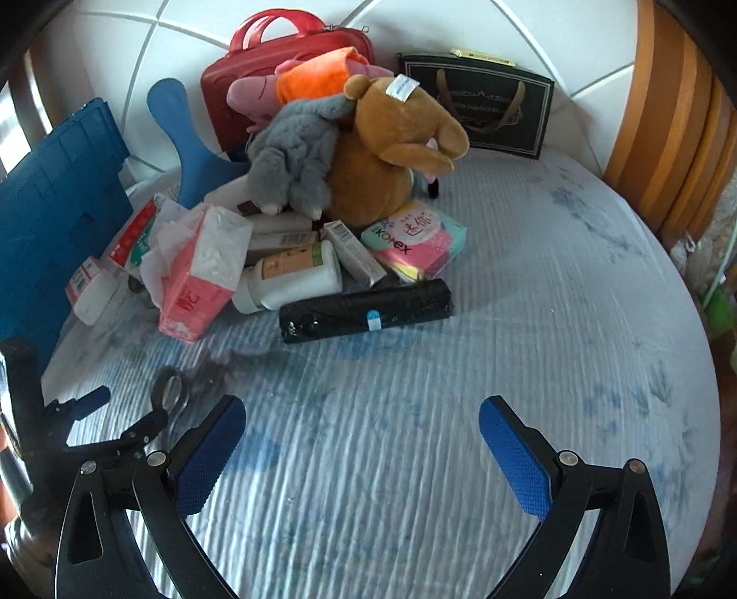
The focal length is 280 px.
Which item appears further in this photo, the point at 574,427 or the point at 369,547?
the point at 574,427

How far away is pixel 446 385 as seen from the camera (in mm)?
218

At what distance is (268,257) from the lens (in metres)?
0.248

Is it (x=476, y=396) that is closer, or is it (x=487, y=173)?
(x=476, y=396)

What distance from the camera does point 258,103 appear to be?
26.6 cm

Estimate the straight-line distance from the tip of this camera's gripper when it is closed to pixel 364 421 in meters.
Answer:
0.092

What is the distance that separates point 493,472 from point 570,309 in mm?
186

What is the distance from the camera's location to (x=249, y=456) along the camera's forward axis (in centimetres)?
19.6

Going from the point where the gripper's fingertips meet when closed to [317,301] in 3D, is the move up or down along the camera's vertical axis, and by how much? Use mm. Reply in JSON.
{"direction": "up", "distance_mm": 47}

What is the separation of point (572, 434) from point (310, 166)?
0.330m

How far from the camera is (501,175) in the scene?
380mm

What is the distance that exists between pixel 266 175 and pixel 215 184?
118mm

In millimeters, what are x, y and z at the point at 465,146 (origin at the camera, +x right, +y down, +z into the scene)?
(99, -162, 227)

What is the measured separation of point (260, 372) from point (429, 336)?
0.504 feet

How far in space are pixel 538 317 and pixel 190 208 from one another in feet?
1.312

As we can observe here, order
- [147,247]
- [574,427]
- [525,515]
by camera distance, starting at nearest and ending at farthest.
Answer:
1. [525,515]
2. [574,427]
3. [147,247]

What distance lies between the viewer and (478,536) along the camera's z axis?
0.483 feet

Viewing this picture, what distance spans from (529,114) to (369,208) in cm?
39.7

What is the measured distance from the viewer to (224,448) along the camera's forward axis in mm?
86

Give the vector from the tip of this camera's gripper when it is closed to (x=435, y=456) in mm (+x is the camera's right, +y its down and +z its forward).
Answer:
(52, 70, 58)

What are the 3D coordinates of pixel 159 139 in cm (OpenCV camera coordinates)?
(-54.2, -46.2, 49.7)

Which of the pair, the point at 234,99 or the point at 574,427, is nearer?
the point at 574,427

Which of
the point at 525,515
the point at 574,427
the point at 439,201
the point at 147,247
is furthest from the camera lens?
the point at 439,201

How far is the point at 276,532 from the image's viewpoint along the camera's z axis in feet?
0.528

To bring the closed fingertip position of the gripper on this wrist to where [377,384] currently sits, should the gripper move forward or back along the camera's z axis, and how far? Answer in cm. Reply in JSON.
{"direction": "forward", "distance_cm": 9.4}

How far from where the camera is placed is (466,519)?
157 mm

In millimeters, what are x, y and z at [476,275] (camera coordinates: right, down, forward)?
(116, -40, 275)
